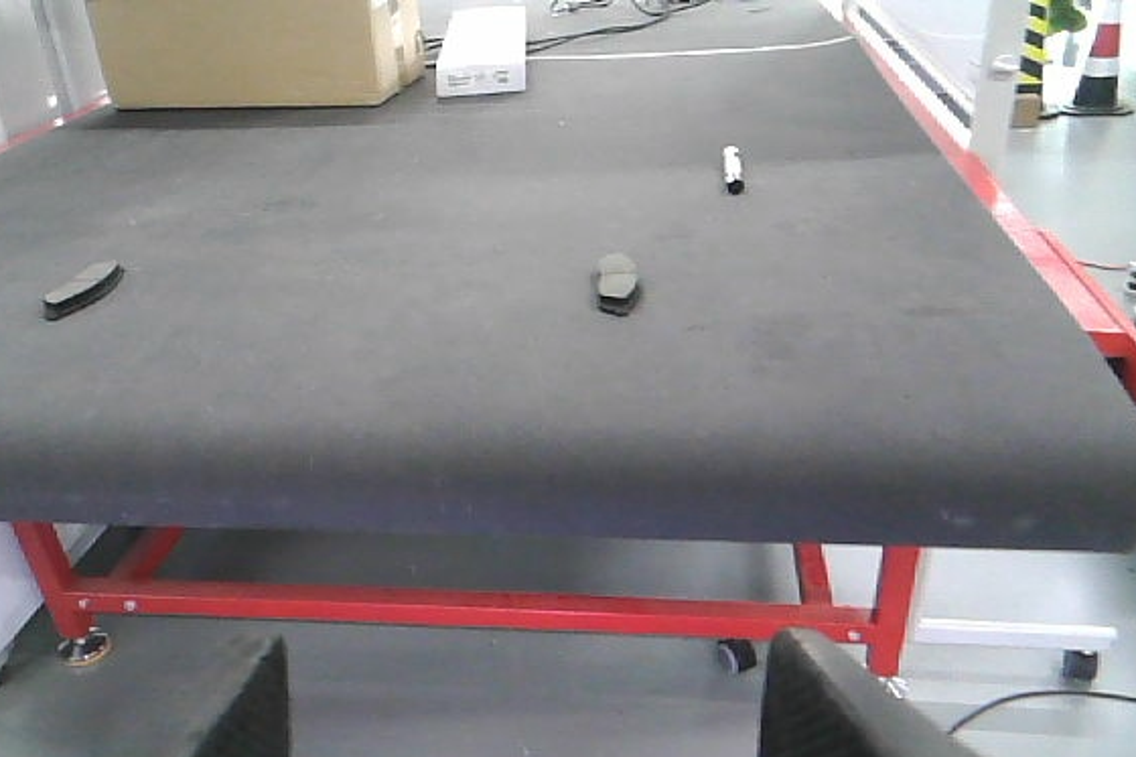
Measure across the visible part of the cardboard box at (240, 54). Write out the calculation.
True span ~ 51.7 cm
Edges: (98, 54), (422, 54)
Apparent span = 422 - 98 = 324 px
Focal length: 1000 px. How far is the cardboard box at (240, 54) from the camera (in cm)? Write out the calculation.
Depth = focal length * true span / apparent span = 1000 * 51.7 / 324 = 159.6 cm
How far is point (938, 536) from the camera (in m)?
0.604
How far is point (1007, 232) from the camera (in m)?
0.856
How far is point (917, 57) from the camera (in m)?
1.456
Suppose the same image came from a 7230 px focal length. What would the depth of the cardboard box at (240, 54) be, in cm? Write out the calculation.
Depth = focal length * true span / apparent span = 7230 * 51.7 / 324 = 1153.7 cm
